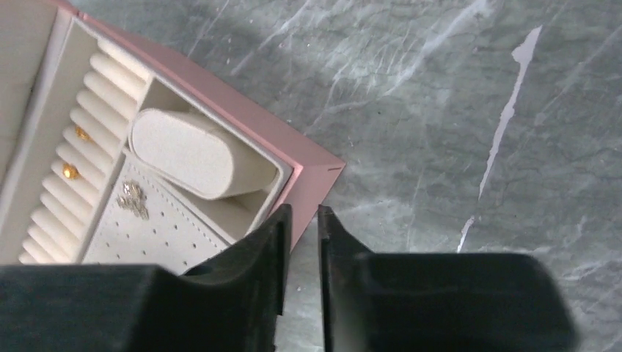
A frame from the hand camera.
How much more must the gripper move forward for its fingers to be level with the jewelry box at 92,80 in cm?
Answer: 9.3 cm
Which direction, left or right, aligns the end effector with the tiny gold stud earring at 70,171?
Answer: left
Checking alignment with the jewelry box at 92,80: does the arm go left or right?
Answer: left
